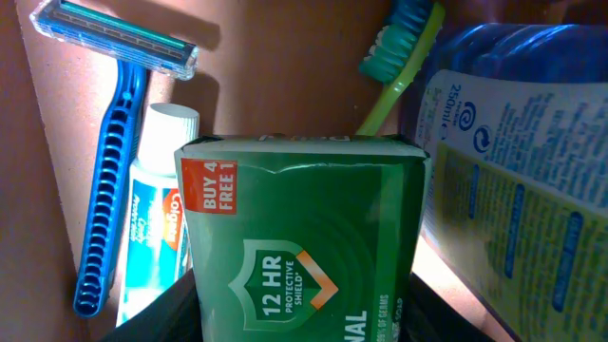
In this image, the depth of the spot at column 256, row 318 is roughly 2.6 inches.
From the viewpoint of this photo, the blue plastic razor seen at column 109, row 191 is 4.3 inches away.
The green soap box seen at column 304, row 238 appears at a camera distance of 2.4 inches.
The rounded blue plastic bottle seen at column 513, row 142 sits 2.5 inches from the camera.
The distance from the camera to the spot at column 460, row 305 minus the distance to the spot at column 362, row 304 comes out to 3.1 inches.
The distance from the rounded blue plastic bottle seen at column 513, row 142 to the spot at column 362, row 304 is 1.8 inches.
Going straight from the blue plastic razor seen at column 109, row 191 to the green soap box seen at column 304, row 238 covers 3.3 inches.
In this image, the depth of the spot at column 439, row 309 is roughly 2.5 inches.
